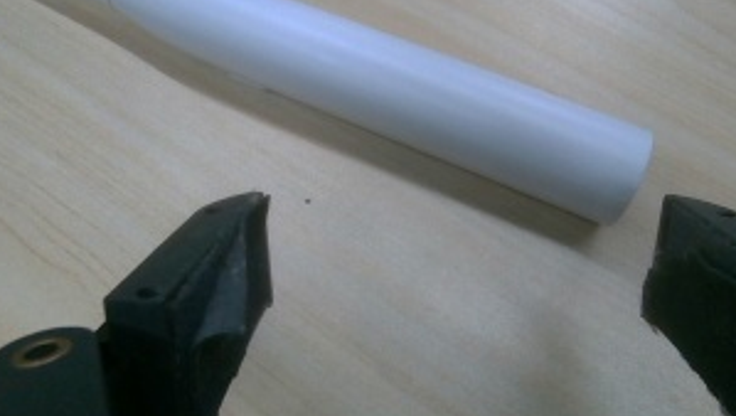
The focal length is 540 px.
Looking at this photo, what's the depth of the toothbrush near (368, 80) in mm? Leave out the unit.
139
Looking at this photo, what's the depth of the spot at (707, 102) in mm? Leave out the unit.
162
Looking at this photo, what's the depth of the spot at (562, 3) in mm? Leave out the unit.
177
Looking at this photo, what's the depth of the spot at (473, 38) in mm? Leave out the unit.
170
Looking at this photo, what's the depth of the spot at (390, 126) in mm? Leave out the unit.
143
